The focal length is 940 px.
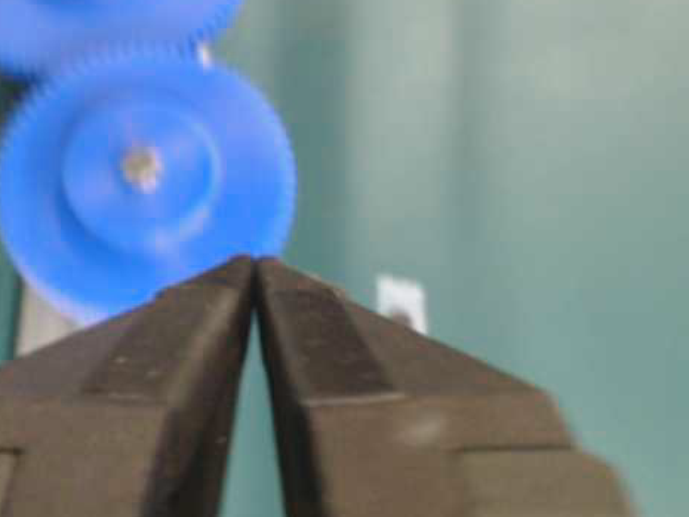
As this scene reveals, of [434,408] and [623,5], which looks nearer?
[434,408]

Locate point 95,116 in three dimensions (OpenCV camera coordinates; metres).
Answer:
(-0.077, -0.044, 0.285)

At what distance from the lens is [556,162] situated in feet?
1.305

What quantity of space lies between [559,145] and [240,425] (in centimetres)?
17.8

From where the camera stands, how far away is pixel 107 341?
0.368 feet

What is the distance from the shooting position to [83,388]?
0.096 m

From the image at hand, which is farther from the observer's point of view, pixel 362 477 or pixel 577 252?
pixel 577 252

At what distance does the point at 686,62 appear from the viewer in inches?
16.73

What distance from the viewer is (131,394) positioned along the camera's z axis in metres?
0.096

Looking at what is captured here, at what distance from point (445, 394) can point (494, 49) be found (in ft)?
1.119

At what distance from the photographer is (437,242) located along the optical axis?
378 millimetres

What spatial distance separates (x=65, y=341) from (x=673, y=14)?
391mm

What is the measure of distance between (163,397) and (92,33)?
0.269 m

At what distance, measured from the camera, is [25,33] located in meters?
0.335

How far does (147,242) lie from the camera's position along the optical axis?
10.85 inches

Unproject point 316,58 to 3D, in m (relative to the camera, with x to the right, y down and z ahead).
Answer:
(-0.012, -0.087, 0.406)

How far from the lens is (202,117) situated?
29.9cm

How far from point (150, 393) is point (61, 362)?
0.014 m

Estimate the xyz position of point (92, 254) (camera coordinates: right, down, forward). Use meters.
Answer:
(-0.076, -0.001, 0.282)

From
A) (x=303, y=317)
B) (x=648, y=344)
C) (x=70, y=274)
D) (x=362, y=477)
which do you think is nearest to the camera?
(x=362, y=477)

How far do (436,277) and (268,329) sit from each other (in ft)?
0.790

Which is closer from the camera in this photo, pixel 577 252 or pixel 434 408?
pixel 434 408

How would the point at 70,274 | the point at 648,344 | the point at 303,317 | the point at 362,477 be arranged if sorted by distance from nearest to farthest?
the point at 362,477
the point at 303,317
the point at 70,274
the point at 648,344
